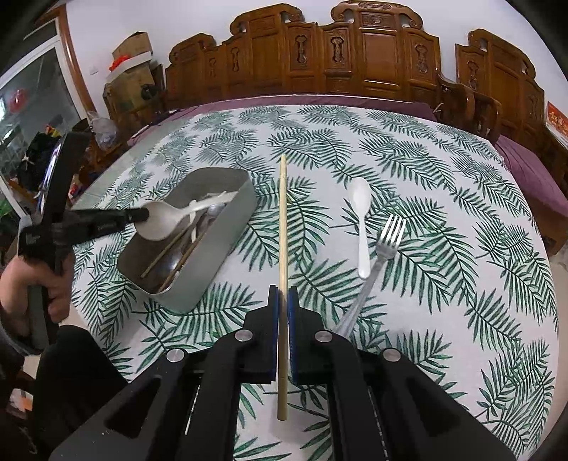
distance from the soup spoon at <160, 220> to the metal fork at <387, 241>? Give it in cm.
29.8

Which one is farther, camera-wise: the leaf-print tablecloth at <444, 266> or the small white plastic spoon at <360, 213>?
small white plastic spoon

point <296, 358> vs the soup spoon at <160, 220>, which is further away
soup spoon at <160, 220>

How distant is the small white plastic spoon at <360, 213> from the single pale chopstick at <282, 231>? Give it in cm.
16.3

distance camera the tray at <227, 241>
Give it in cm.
26.9

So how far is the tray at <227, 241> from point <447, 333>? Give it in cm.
28.0

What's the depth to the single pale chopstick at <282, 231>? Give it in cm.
15.7

